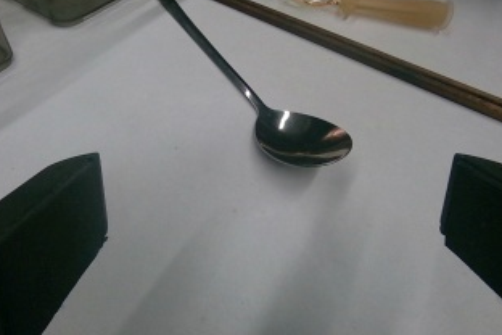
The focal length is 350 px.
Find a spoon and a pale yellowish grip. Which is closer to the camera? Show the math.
Spoon: pixel (300, 139), depth ≈ 15.7 cm
Pale yellowish grip: pixel (420, 13), depth ≈ 24.7 cm
Compare the depths: 15.7 < 24.7
Closer: spoon
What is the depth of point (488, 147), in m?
0.191
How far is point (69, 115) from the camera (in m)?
0.163
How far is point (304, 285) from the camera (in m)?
0.130
